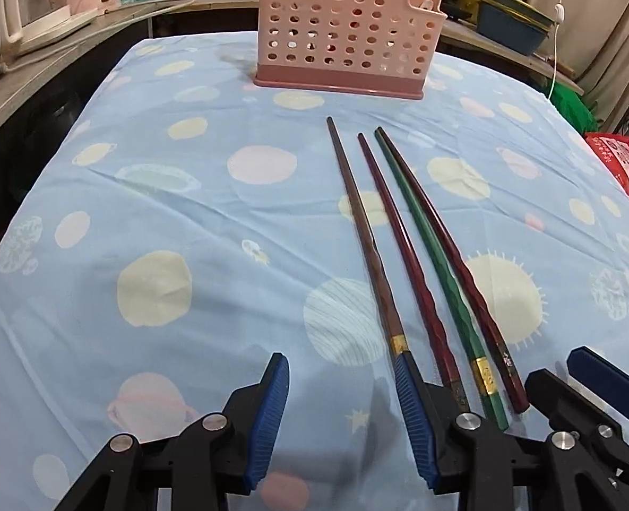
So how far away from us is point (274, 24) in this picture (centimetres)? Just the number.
25.7
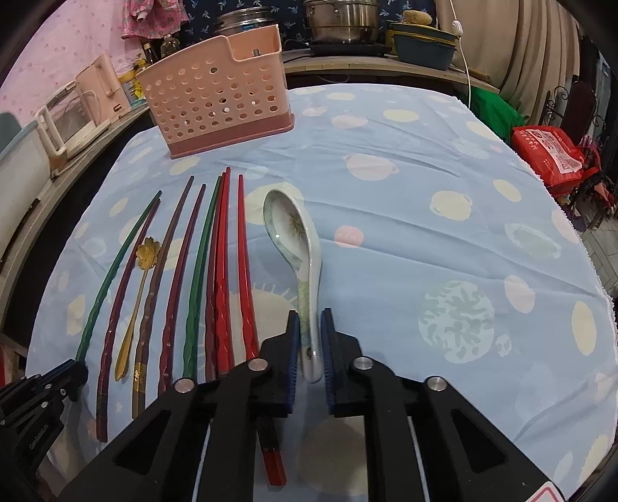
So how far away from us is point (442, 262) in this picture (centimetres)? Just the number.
13.8
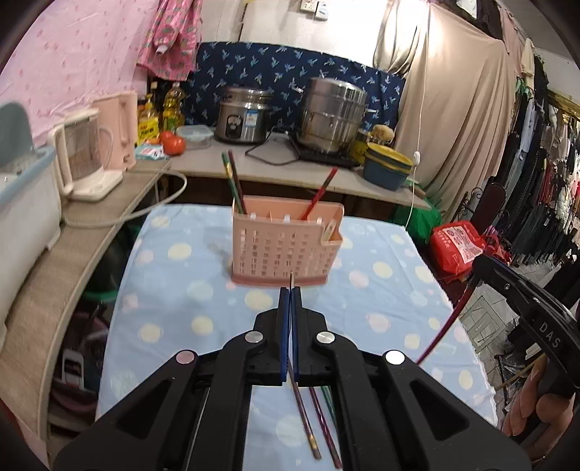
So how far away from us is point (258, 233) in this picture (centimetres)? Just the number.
32.9
